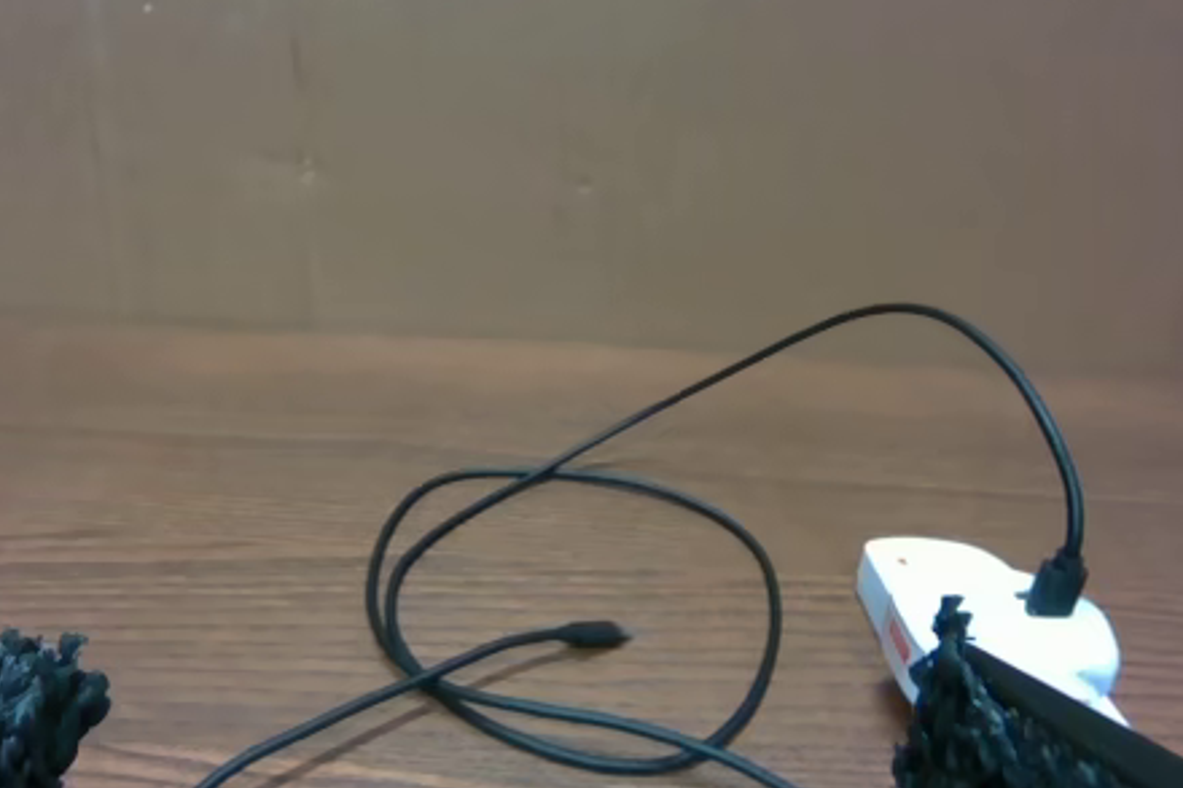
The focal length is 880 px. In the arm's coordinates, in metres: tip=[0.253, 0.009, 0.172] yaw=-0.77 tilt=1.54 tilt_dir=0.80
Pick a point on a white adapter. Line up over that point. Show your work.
White adapter: pixel (1060, 649)
Spot straight below the gripper: below the image
Error right in the image ≈ 0.188 m
Error up in the image ≈ 0.146 m
Image right, in the arm's axes = (cos(yaw), sin(yaw)) = (cos(-0.77), sin(-0.77)) = (0.718, -0.696)
Image up, in the arm's axes = (-sin(yaw), cos(yaw)) = (0.696, 0.718)
Move = error right × image right + error up × image up = 0.188 × (0.718, -0.696) + 0.146 × (0.696, 0.718) = (0.237, -0.026) m
Goal = tip + move = (0.253, 0.009) + (0.237, -0.026) = (0.490, -0.017) m
Distance to move = √(0.237² + (-0.026)²) = 0.238 m
Lined up before the move (within 0.02 m)? 0.238 ≥ 0.02, so no
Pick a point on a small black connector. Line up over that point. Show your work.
Small black connector: pixel (1060, 574)
Spot straight below the gripper: below the image
Error right in the image ≈ 0.190 m
Error up in the image ≈ 0.160 m
Image right, in the arm's axes = (cos(yaw), sin(yaw)) = (cos(-0.77), sin(-0.77)) = (0.718, -0.696)
Image up, in the arm's axes = (-sin(yaw), cos(yaw)) = (0.696, 0.718)
Move = error right × image right + error up × image up = 0.190 × (0.718, -0.696) + 0.160 × (0.696, 0.718) = (0.248, -0.017) m
Goal = tip + move = (0.253, 0.009) + (0.248, -0.017) = (0.501, -0.008) m
Distance to move = √(0.248² + (-0.017)²) = 0.249 m
Lined up before the move (within 0.02 m)? 0.249 ≥ 0.02, so no
